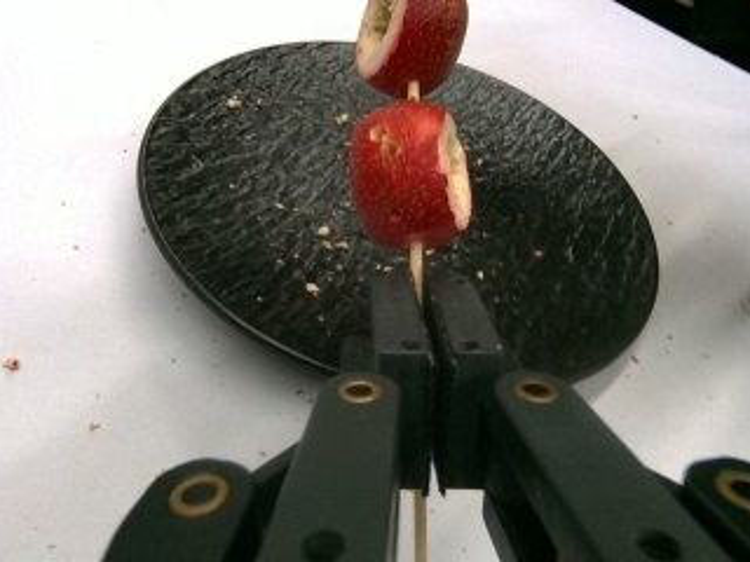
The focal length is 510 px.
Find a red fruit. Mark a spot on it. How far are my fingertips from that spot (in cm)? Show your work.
Where the fingertips would meet: pixel (409, 315), depth ≈ 11.4 cm
Red fruit: pixel (411, 195), depth ≈ 9.2 cm
Forward = object depth − fingertip depth = 9.2 − 11.4 = -2.2 cm
Right of the fingertips ≈ -0.1 cm
Down from the fingertips ≈ -2.3 cm
Distance = √(forward² + right² + down²) = √((-2.2)² + (-0.1)² + (-2.3)²) = 3.2 cm
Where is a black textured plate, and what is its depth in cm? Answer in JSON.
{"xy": [270, 251], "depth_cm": 17.7}
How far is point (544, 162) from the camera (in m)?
0.24
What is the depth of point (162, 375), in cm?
15.4
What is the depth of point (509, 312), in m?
0.18
